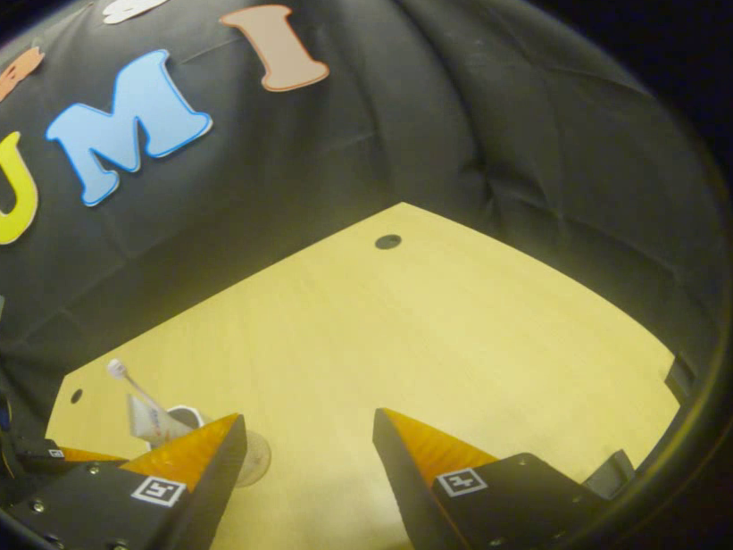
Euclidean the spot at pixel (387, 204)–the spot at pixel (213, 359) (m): 0.541
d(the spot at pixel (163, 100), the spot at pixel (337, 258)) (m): 0.527
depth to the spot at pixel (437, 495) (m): 0.066
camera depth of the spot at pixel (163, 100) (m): 0.362
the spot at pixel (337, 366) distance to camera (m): 0.345
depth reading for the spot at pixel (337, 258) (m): 0.563
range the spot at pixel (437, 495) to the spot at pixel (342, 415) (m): 0.243
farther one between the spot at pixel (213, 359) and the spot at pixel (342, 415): spot at pixel (213, 359)
